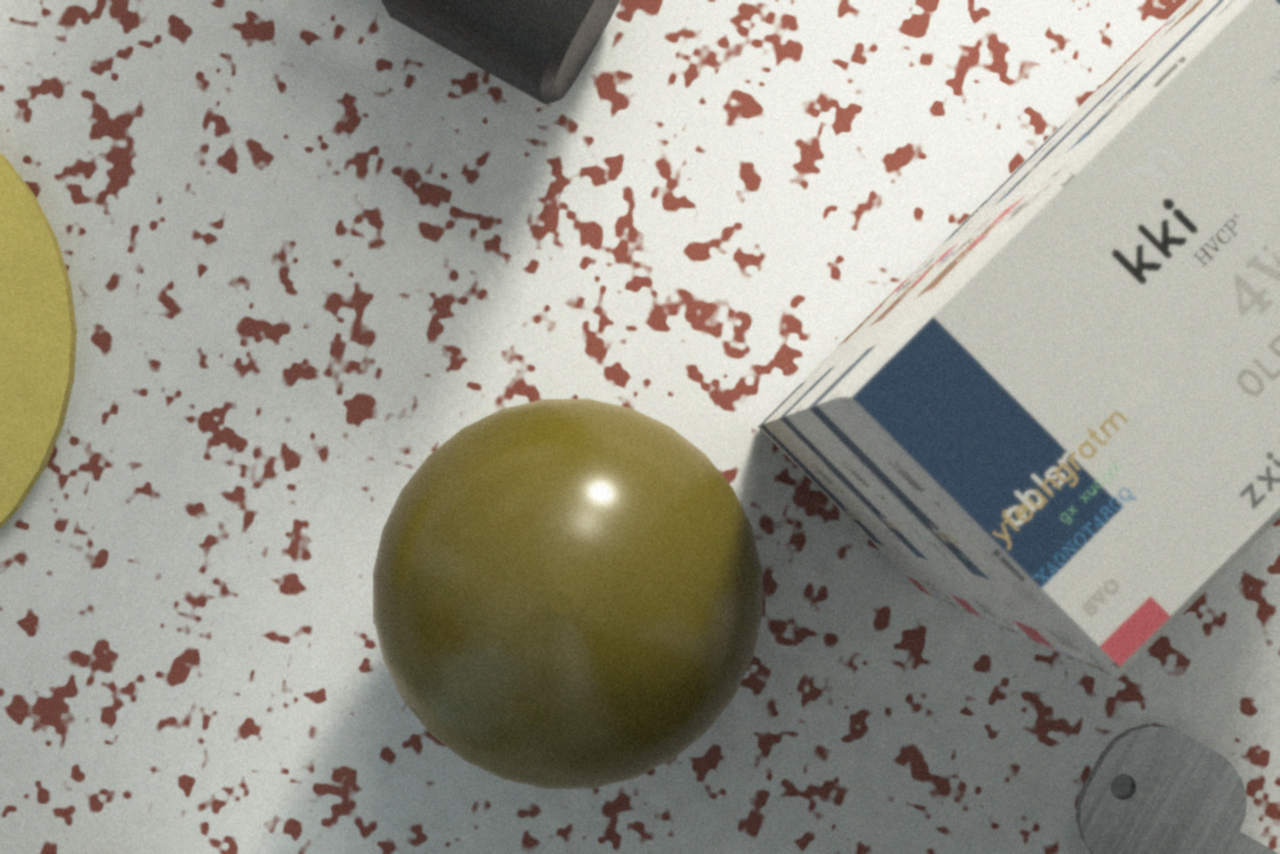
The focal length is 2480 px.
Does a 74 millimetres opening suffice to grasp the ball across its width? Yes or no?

yes

